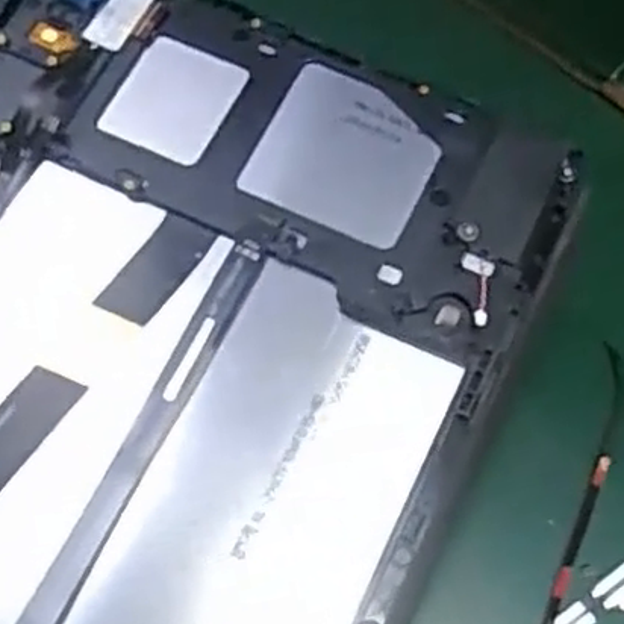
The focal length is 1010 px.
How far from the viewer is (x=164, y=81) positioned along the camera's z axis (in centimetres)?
26.1

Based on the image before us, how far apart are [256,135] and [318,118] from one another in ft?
0.05

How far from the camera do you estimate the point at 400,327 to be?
0.23 metres

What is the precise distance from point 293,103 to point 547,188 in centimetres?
6.6

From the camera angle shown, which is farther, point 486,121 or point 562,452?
point 562,452

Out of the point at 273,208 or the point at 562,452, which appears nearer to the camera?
the point at 273,208

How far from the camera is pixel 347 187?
0.808ft

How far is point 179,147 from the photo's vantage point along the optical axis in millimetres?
250

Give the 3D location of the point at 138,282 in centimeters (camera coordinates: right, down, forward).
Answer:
(-4.0, -0.7, 23.9)

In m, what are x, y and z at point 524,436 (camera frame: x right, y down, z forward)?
(0.060, 0.035, 0.281)

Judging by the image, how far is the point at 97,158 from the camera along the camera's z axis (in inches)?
9.77

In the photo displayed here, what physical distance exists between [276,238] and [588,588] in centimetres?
12.9

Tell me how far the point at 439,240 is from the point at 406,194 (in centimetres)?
1.5

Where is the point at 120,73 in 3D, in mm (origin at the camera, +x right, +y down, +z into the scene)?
(-47, -59, 261)

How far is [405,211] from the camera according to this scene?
24.3 centimetres

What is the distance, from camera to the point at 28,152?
0.824ft

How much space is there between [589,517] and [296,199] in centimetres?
12.2

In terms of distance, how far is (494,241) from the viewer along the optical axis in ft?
0.78

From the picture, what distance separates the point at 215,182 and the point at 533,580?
0.446 feet

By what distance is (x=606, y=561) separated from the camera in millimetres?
270
